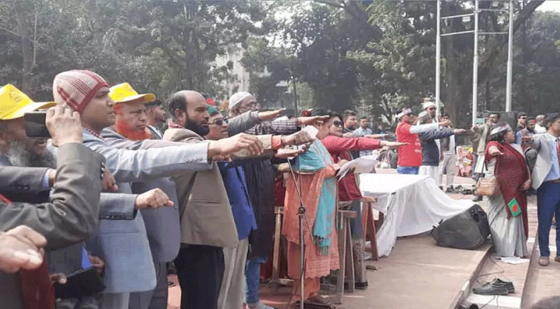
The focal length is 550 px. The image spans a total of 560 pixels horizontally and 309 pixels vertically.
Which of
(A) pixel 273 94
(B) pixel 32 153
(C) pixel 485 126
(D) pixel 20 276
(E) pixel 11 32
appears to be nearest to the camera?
(D) pixel 20 276

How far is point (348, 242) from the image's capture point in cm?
461

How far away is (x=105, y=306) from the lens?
2.06 meters

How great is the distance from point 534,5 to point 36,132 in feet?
73.7

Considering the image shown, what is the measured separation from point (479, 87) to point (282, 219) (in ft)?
91.4

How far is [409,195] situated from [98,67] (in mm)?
14306

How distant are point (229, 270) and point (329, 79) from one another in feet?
92.2

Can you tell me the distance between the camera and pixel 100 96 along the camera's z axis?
2.09 meters

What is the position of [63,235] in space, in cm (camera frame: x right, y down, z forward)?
(-54, 20, 137)

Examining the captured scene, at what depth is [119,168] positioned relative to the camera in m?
2.01

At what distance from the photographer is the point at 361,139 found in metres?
4.54

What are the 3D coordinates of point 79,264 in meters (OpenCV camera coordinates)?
(-0.68, 0.37, 1.86)

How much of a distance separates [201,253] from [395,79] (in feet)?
72.6

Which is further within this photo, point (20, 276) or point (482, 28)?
point (482, 28)

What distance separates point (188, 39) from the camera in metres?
24.0

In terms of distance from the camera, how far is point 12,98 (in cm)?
196

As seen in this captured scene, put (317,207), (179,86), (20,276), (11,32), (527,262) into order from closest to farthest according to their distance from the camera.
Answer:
(20,276), (317,207), (527,262), (11,32), (179,86)

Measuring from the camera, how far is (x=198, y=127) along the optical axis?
9.85ft

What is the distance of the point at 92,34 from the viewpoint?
18719 mm

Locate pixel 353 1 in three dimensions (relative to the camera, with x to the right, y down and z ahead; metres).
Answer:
(3.55, -7.39, 26.47)

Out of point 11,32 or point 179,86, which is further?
point 179,86

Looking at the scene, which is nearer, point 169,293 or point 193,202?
point 193,202

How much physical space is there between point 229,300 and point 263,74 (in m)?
33.4
